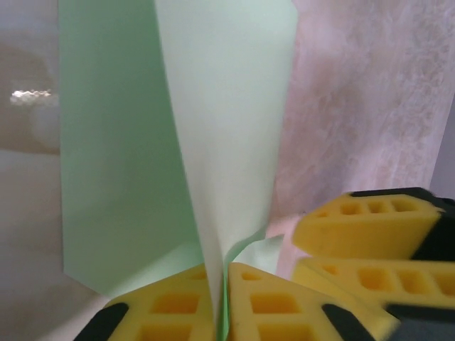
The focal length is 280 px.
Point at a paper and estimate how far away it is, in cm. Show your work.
Location: (130, 234)
Opposite edges: (61, 149), (178, 145)
Apparent size = √((178 − 61)² + (149 − 145)²) = 117 px
True size ≈ 3.6 cm
Distance = focal length × true size ÷ apparent size = 280 × 3.6 ÷ 117 = 8.6 cm
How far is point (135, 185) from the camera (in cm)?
8.8
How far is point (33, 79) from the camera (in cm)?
6.3
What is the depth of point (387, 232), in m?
0.12
